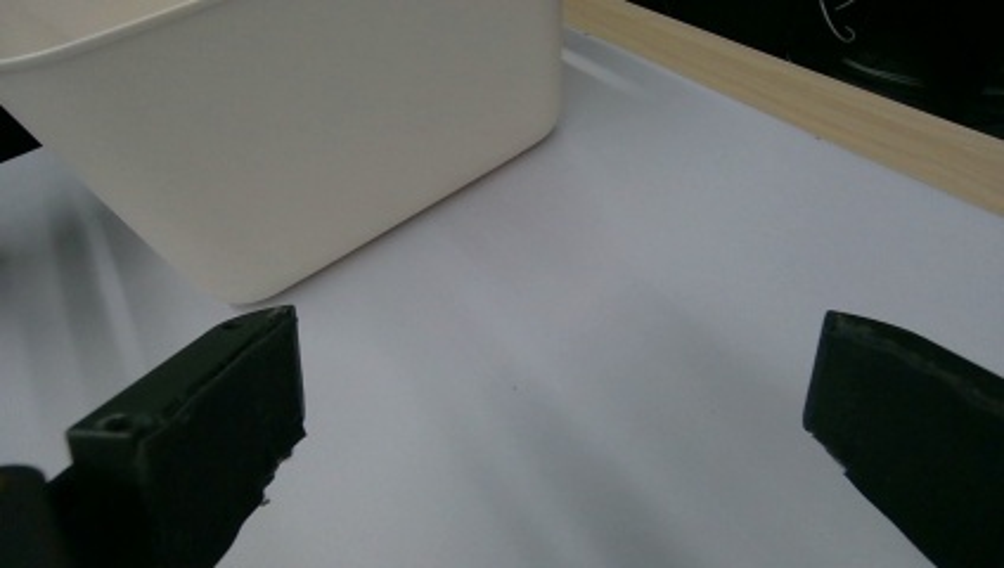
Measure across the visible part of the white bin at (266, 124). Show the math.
Physical size ≈ 22.0 cm
Edges: (55, 151), (522, 151)
Apparent size = 522 - 55 = 467 px
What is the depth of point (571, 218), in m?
0.290
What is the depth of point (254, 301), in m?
0.277
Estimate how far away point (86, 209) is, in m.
0.362
